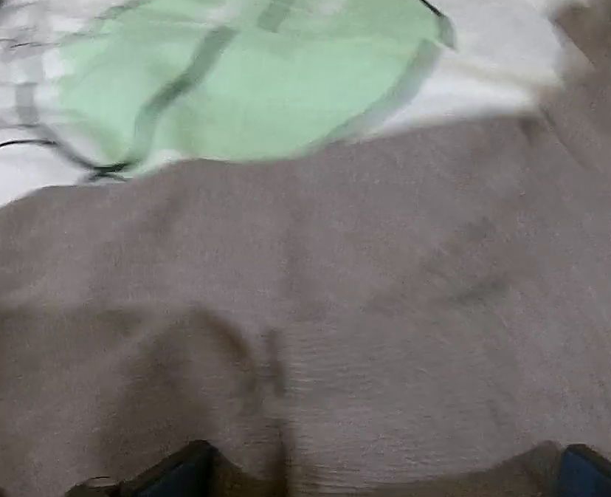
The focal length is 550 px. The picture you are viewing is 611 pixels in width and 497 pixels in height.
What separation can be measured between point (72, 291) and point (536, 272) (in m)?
0.14

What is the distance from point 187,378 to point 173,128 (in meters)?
0.12

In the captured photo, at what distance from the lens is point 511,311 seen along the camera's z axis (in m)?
0.15

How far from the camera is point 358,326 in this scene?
15.1cm

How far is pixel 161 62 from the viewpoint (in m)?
0.25

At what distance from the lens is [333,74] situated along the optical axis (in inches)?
9.29

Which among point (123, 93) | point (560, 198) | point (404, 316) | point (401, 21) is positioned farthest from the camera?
point (401, 21)

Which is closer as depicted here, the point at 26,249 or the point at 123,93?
the point at 26,249

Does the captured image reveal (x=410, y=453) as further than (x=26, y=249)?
No

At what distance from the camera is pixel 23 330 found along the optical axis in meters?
0.15

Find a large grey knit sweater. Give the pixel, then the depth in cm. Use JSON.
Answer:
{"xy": [397, 242], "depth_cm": 17.1}

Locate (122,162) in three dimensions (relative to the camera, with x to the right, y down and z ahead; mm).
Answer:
(-73, -35, 209)

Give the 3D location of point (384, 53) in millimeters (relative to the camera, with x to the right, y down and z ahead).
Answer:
(34, -92, 244)

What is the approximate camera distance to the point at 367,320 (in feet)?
0.50

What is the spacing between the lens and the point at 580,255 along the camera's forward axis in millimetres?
161

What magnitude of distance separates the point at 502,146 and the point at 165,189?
0.404 ft

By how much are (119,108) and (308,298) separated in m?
0.14

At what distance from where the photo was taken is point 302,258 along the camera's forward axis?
0.17 metres
